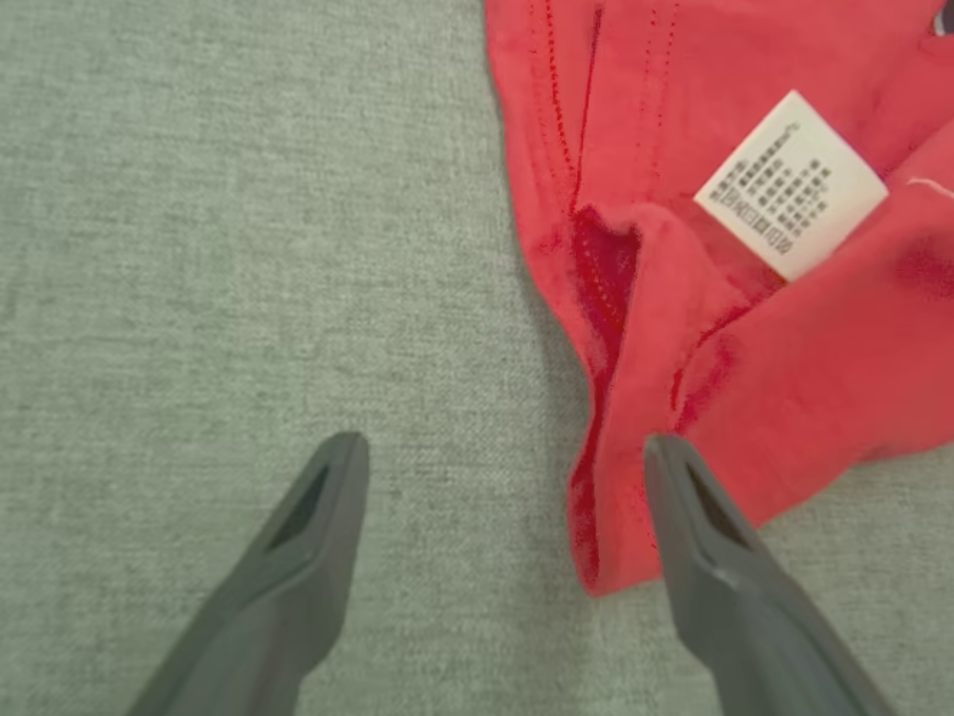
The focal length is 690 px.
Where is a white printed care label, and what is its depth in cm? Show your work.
Location: (791, 182)
Edges: (743, 144), (842, 238)
Apparent span = sqrt((842 - 743)^2 + (238 - 144)^2) = 137 px
Actual span: about 2.8 cm
Distance = focal length * actual span / apparent span = 690 * 2.8 / 137 = 14.1 cm
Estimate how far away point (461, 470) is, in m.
0.123
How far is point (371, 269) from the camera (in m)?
0.131
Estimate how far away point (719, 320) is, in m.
0.134
